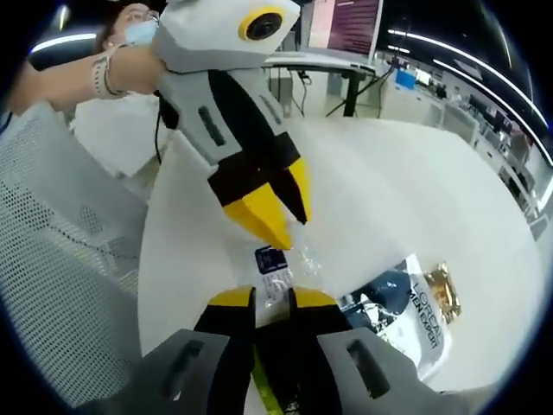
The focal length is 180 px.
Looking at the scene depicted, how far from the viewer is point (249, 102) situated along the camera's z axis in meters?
0.110

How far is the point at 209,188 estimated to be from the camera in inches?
7.70

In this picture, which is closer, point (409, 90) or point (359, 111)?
point (409, 90)

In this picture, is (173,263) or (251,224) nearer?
(251,224)

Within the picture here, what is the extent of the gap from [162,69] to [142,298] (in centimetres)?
16.6

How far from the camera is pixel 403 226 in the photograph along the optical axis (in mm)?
160

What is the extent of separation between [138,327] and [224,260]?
0.100m

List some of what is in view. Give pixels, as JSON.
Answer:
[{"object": "clear plastic sachet", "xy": [278, 270]}]

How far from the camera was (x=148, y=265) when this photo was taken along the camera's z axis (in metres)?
0.131

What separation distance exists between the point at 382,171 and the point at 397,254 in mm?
132

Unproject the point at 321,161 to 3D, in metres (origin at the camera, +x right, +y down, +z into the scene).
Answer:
(0.064, -0.062, 0.231)

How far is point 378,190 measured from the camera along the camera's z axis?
19.5cm

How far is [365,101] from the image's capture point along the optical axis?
2.757 metres

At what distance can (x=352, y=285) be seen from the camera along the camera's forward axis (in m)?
0.124

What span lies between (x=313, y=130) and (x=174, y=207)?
25.4cm

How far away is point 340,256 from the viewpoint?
0.141 m

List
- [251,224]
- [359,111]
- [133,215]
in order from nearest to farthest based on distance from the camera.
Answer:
1. [251,224]
2. [133,215]
3. [359,111]

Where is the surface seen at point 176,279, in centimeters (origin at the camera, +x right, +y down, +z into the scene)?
(-7.8, 5.8, 12.5)
